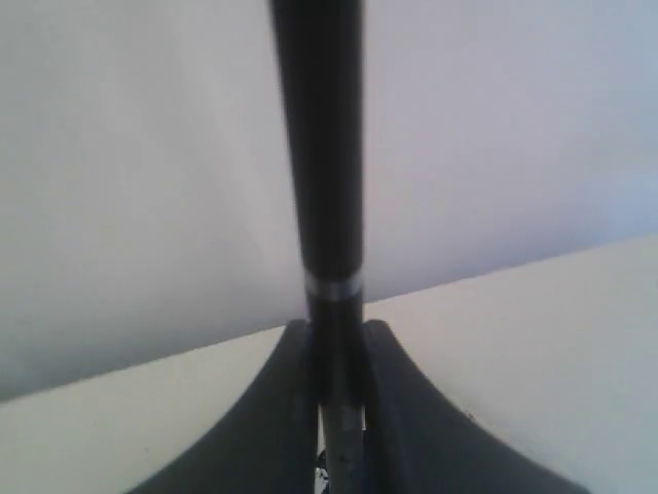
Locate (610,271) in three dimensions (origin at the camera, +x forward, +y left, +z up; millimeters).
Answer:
(531, -293, -48)

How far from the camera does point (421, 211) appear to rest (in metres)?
0.618

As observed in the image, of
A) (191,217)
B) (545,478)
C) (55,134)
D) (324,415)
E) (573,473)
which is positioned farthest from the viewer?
(191,217)

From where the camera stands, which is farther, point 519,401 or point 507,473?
point 519,401

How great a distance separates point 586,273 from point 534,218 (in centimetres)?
9.3

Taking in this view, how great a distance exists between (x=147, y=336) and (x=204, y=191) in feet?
1.172

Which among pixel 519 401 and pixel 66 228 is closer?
pixel 519 401

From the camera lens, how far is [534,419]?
0.450 metres

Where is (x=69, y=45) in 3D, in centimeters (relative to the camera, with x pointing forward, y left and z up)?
(51.2, 25.9, 18.0)

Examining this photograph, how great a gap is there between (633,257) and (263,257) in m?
0.448

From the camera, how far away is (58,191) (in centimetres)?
65.6

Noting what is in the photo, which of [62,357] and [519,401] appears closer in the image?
[519,401]

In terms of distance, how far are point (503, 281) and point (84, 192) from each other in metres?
0.528

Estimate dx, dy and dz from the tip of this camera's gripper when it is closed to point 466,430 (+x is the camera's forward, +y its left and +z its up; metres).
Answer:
(-0.047, -0.018, 0.004)

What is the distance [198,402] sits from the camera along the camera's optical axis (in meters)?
0.650

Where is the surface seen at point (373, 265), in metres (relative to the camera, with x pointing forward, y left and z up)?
(0.684, -0.062, -0.054)

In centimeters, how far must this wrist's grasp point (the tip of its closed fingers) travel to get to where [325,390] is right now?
1.4

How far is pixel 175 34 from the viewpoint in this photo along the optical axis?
49.2cm

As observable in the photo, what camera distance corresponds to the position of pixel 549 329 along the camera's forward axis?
50.9 cm

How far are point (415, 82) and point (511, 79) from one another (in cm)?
9.0

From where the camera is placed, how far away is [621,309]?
493 mm

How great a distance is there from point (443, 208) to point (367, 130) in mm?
144

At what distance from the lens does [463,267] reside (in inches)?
26.43

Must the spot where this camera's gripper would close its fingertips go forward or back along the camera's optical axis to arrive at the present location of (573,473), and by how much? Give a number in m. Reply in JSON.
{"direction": "forward", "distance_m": 0.284}

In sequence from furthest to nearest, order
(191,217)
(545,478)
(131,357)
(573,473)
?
(131,357) → (191,217) → (573,473) → (545,478)

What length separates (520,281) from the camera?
1.866ft

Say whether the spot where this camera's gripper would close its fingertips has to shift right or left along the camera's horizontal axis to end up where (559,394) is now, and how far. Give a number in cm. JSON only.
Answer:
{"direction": "right", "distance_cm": 20.5}
